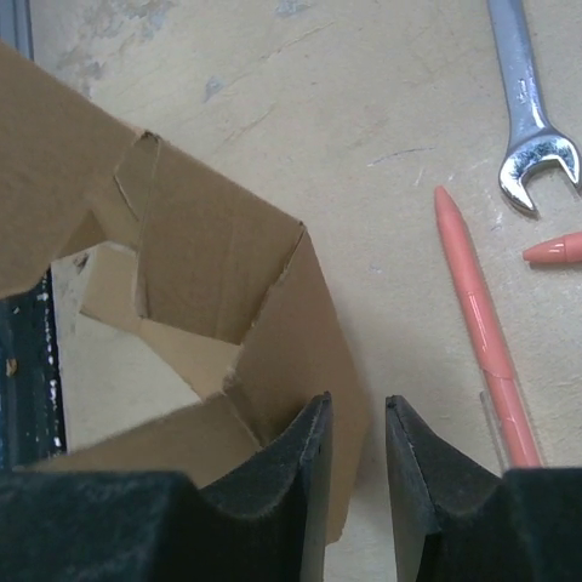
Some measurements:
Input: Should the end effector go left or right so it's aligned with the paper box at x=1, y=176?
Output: left
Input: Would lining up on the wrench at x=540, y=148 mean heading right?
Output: yes
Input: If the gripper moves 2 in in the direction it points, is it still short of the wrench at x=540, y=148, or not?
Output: yes
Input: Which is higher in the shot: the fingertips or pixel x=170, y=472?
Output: the fingertips
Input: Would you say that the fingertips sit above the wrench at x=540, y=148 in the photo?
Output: no
